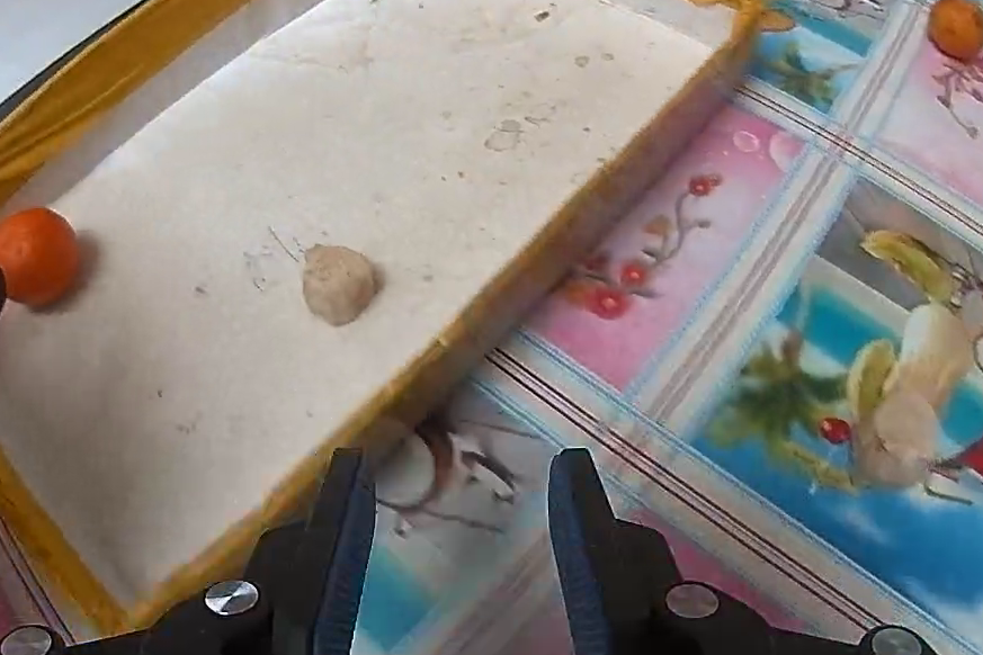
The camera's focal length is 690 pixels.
If the small orange located at 30,245 were pushed straight away from the beige chunk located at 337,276, which way would it move from the camera's view, left or right?
A: right
B: left

B

Pushing it toward the image centre, which direction does the small orange located at 30,245 go: left or right?
A: left
B: right

B

